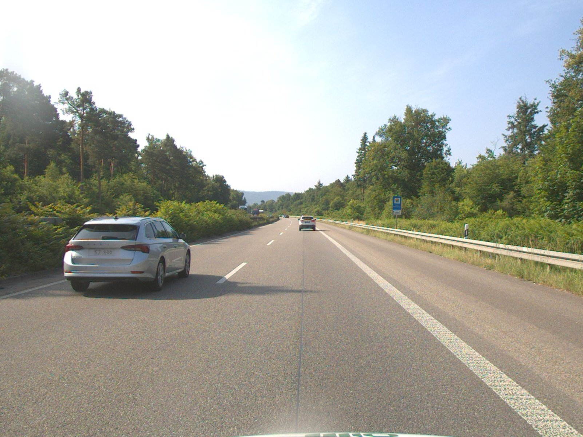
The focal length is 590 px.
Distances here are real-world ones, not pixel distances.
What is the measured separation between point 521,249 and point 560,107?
3310 centimetres

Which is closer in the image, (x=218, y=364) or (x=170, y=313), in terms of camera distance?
(x=218, y=364)

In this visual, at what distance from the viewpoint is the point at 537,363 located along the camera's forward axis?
618cm

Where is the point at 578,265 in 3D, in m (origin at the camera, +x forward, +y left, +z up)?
(12.22, -6.10, -0.95)

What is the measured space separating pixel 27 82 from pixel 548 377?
274 feet

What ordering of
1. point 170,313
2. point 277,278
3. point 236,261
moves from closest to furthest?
point 170,313
point 277,278
point 236,261

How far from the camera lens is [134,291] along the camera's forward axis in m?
10.3

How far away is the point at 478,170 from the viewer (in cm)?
7690

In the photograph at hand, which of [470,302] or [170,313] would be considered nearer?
[170,313]

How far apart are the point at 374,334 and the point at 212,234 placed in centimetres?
3358

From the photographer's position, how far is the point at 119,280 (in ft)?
31.7

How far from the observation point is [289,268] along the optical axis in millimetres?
17130

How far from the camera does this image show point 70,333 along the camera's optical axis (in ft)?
25.3

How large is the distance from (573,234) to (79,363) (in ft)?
45.4

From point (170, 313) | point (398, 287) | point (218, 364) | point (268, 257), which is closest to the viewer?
point (218, 364)

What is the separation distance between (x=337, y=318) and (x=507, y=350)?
9.49ft

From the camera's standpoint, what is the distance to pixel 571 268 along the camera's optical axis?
12.9 metres

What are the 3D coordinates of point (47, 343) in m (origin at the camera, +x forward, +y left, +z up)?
(7.13, 2.89, -1.42)

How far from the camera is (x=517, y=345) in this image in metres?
7.07

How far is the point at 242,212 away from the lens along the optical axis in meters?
71.9

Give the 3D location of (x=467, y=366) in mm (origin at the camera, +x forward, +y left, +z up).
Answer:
(5969, -1805, -1451)

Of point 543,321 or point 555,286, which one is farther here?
point 555,286

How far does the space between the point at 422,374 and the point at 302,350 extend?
1531 mm
